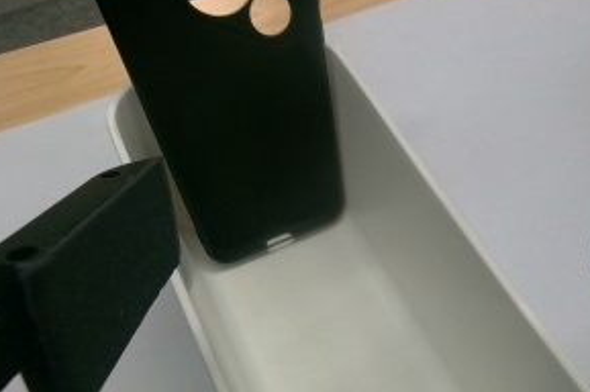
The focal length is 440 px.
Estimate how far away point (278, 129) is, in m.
0.20
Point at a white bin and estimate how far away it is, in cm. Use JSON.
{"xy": [384, 358], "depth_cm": 22.0}
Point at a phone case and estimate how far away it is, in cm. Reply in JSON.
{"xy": [231, 113], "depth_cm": 19.1}
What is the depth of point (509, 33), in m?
0.36
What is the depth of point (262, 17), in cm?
37.1
